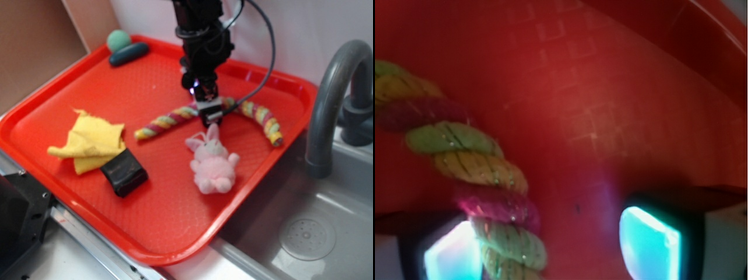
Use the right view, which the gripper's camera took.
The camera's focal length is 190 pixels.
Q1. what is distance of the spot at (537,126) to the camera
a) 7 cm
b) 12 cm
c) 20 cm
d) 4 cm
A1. a)

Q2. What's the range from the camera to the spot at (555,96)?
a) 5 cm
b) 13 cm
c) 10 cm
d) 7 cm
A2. d)

